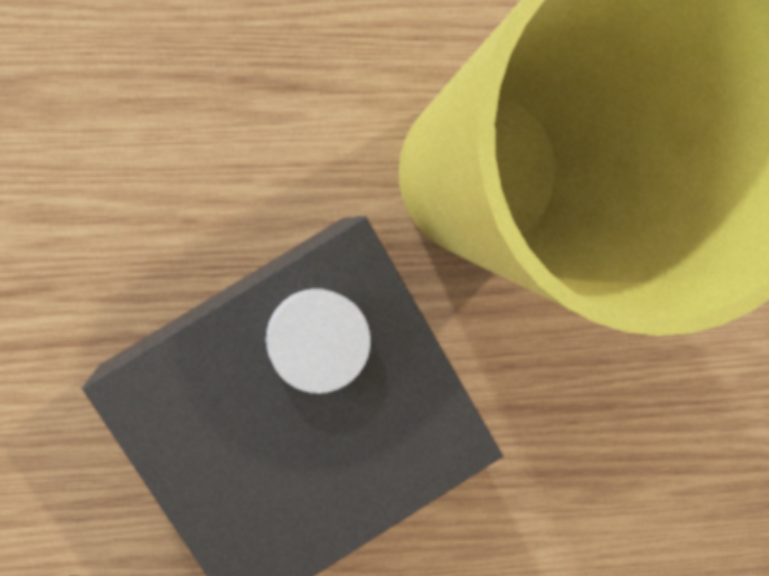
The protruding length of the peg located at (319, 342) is 7 millimeters.
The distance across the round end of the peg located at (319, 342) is 27 millimeters.
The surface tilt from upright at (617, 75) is 6°.
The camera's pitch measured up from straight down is 13°.
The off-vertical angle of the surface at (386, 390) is 90°.
